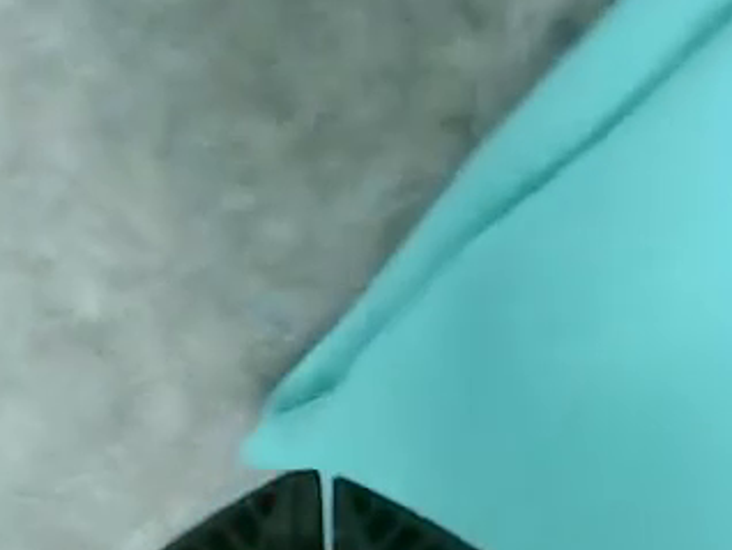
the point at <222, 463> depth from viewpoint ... 196 millimetres.
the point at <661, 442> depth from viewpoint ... 185 millimetres.
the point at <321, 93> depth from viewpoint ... 188 millimetres.
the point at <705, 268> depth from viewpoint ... 182 millimetres.
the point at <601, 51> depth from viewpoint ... 178 millimetres.
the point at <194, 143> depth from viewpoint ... 191 millimetres.
